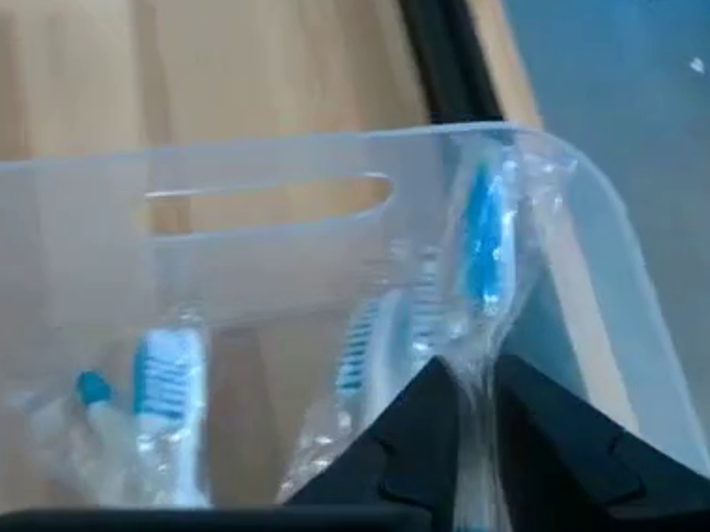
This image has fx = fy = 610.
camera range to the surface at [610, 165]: 126.8 cm
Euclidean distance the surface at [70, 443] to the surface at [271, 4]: 16.3 cm
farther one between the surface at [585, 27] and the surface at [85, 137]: the surface at [585, 27]
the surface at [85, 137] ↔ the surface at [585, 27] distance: 146.4 cm
